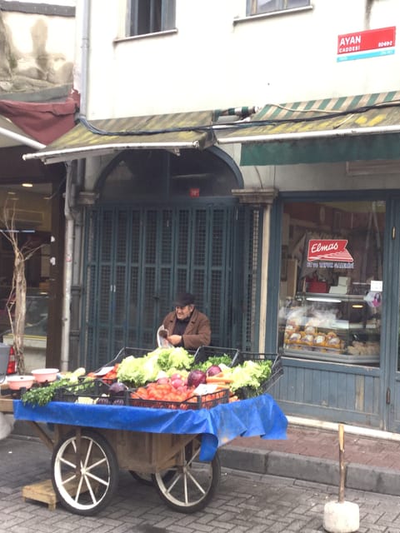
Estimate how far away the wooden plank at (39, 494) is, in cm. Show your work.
Endpoints: (21, 494), (56, 495)
Actual size ≈ 27.5 cm
Apparent size = √((56 - 21)² + (495 - 494)²) = 35 px
Focal length ≈ 600 px
Depth = focal length × actual size / apparent size = 600 × 27.5 / 35 = 471.4 cm
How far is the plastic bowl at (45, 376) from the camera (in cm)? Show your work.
Endpoints: (31, 375), (59, 371)
Actual size ≈ 22.5 cm
Apparent size = √((59 - 31)² + (375 - 371)²) = 28 px
Depth = focal length × actual size / apparent size = 600 × 22.5 / 28 = 482.1 cm
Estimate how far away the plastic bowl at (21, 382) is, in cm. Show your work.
Endpoints: (5, 382), (34, 382)
Actual size ≈ 23.0 cm
Apparent size = 34 - 5 = 29 px
Depth = focal length × actual size / apparent size = 600 × 23.0 / 29 = 475.9 cm
